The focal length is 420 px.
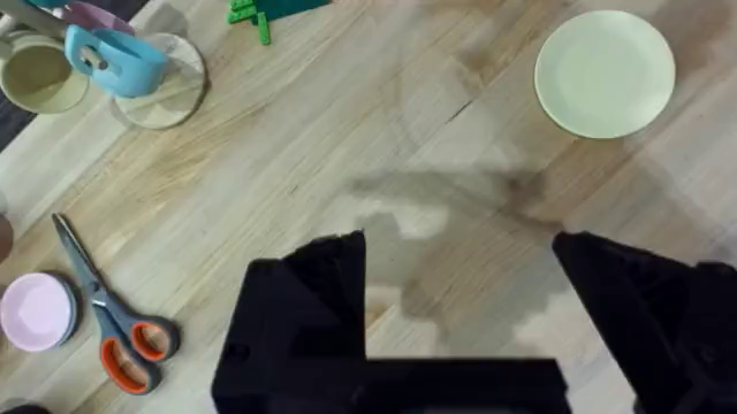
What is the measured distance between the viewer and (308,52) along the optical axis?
41.8cm

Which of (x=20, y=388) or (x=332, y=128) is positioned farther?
(x=20, y=388)

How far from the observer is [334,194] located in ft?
1.33

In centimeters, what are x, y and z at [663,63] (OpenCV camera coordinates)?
(25.8, -12.7, 36.2)

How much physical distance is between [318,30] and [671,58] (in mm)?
319

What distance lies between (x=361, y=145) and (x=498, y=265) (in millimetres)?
169

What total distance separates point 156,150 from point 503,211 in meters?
0.35

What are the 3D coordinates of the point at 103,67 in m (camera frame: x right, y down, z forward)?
(-0.195, -0.107, 0.311)

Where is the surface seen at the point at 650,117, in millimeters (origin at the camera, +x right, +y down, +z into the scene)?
(245, -80, 361)

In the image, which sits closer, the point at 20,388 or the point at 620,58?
the point at 620,58

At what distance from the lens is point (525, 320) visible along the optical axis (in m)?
0.37

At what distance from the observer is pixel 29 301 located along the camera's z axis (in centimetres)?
43.5

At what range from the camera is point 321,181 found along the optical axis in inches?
16.05

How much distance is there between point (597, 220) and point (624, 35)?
0.17m

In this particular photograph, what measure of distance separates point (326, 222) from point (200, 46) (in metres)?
0.23

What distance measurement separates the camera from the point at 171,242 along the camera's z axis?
42.7 centimetres

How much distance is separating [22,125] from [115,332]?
0.869ft

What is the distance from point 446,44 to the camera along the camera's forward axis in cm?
39.8

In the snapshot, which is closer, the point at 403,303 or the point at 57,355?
the point at 403,303

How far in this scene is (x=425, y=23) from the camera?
40.2 centimetres

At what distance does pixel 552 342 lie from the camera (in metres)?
0.37
